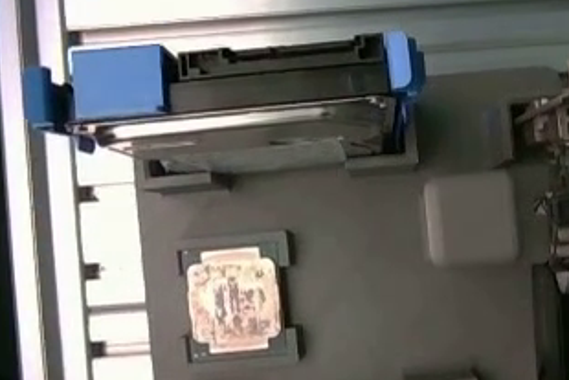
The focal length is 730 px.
Does the width of the silver processor chip seen at (234, 290) exceed 6.1 cm?
Answer:
nope
What depth would a depth sensor at the camera report for the silver processor chip seen at (234, 290), in cm?
Answer:
34.6
